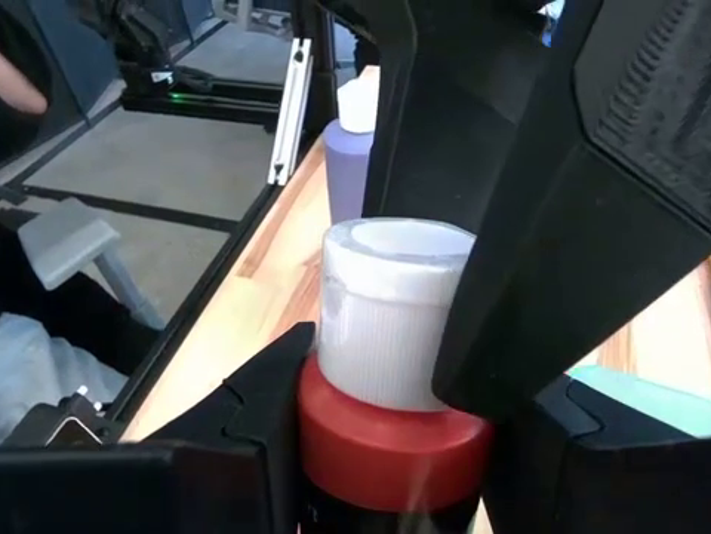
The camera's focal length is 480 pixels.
(1) Point to the red bottle.
Solution: column 391, row 444
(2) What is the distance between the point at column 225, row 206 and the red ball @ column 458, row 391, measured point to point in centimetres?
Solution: red ball not found
